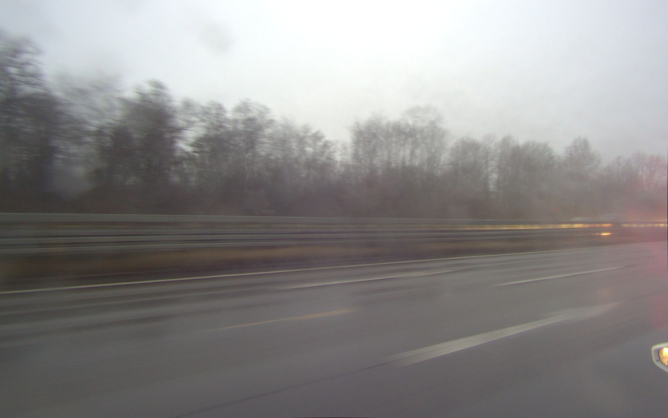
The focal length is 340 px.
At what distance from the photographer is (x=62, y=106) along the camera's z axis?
1.24 m

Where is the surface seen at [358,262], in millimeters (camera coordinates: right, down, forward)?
(621, 1385, 9788)

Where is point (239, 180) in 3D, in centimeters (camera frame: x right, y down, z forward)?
(-1057, -319, 3724)

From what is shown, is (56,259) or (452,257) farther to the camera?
(452,257)

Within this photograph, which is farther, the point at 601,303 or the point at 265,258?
the point at 265,258

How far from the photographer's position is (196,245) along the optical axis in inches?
352

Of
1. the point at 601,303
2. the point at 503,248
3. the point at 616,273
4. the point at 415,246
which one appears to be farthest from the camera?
the point at 503,248

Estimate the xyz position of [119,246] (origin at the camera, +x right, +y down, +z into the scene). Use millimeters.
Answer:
(-5044, 787, 7979)

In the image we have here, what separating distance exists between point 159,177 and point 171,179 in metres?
1.25

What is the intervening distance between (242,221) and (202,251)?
1447 mm

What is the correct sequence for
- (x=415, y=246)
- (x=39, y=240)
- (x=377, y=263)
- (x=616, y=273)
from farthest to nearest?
(x=415, y=246), (x=377, y=263), (x=616, y=273), (x=39, y=240)

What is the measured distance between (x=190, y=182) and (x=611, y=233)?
1659 inches

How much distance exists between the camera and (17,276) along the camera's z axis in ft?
22.0

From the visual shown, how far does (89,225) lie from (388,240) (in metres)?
9.35

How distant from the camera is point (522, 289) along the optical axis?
21.5 ft

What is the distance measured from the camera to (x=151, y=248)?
8919 mm

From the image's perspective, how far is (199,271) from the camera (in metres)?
8.25

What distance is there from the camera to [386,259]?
1064 cm

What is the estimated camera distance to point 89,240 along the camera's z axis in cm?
785

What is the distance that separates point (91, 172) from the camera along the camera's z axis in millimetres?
30301

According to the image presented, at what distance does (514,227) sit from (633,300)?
1112cm

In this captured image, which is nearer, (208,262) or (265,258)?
(208,262)

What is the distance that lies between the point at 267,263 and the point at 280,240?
1.06m
